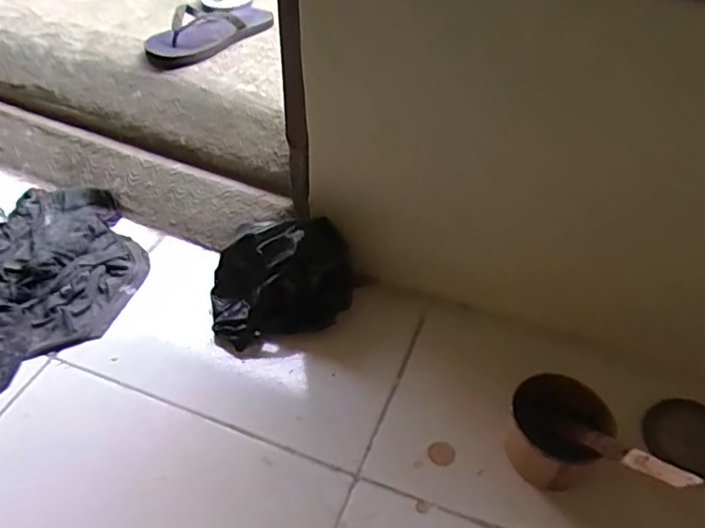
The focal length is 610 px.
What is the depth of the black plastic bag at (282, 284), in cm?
78.0
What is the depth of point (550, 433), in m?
0.589
